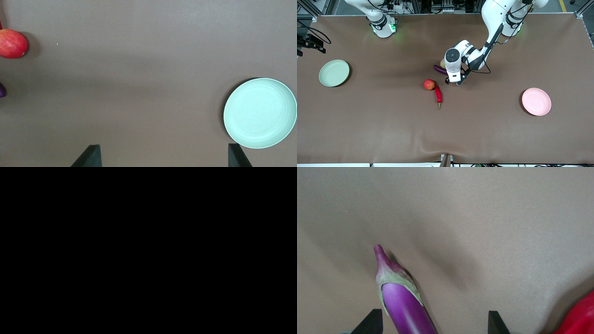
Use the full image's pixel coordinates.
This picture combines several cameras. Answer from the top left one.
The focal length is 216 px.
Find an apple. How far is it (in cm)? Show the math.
Position in the image: (11, 43)
Edges: (14, 30), (14, 58)
Apparent span = 58 - 30 = 28 px
Actual span ≈ 7.5 cm
Depth = focal length * actual span / apparent span = 216 * 7.5 / 28 = 57.9 cm
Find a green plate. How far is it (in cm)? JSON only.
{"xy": [261, 112], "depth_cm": 66.3}
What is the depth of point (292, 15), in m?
0.613
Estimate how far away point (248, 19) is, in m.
0.613
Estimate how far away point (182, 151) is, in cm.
68.7
